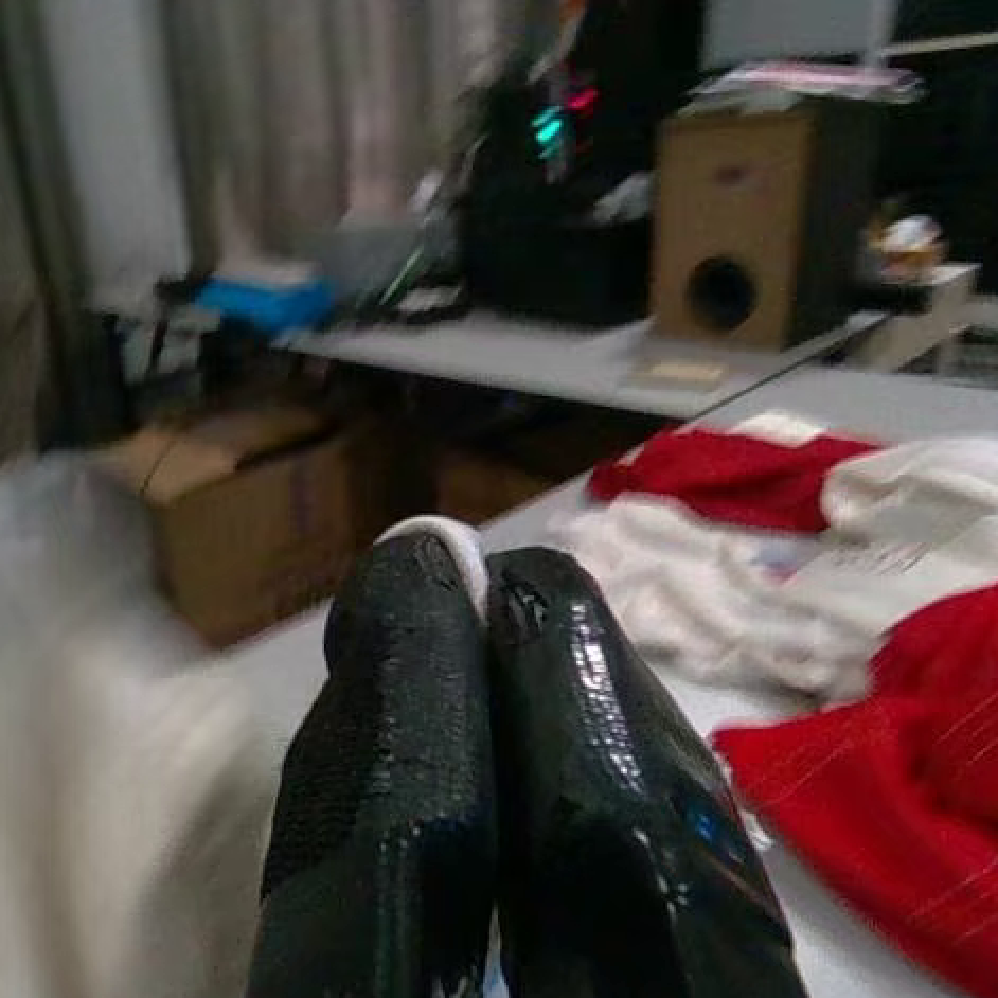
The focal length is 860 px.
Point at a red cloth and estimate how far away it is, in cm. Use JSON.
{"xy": [736, 477], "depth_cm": 76.3}
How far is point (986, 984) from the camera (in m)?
0.344
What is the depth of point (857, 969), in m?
0.359
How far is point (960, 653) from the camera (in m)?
0.424
